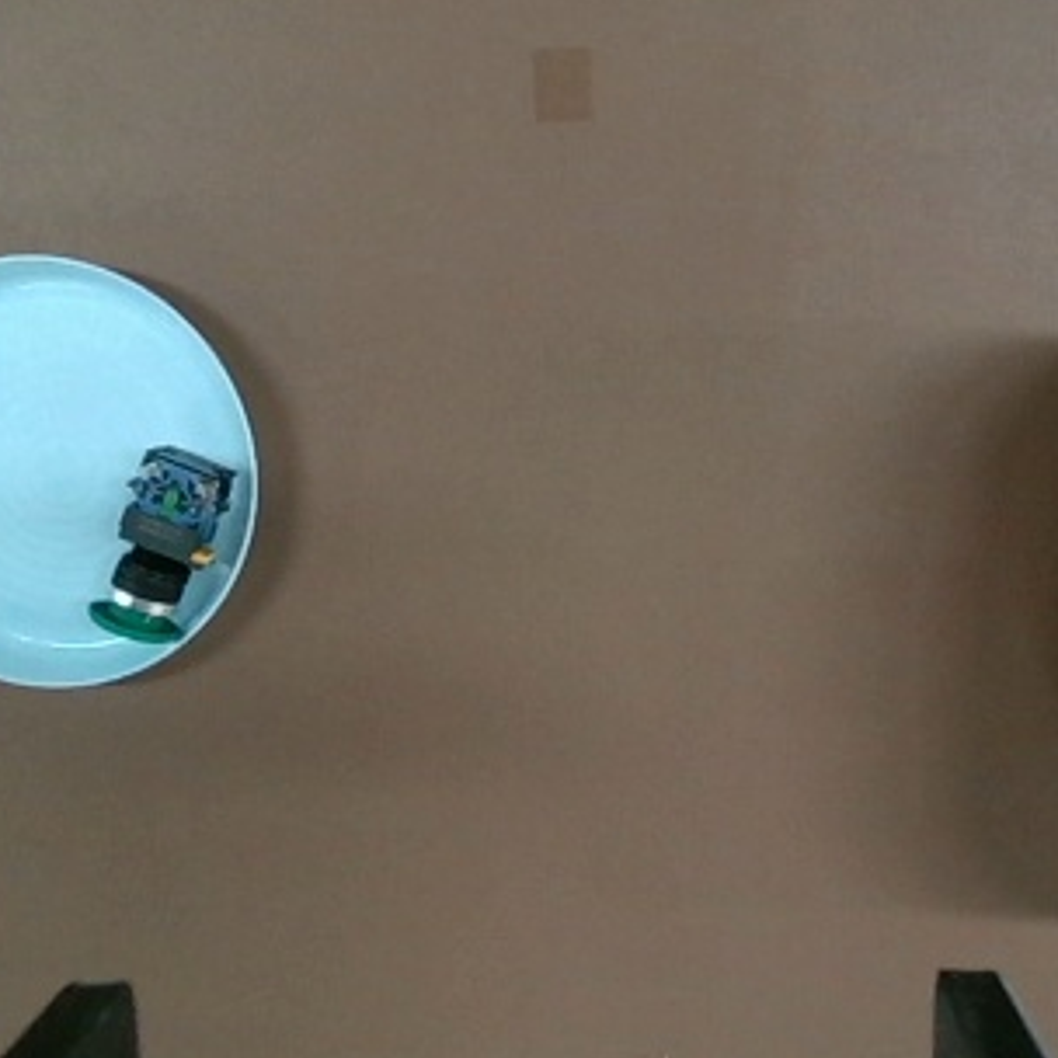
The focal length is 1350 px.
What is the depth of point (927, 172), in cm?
55.9
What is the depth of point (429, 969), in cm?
61.4
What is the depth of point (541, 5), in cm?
55.5
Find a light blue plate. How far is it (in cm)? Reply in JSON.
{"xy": [5, 405], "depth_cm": 58.2}
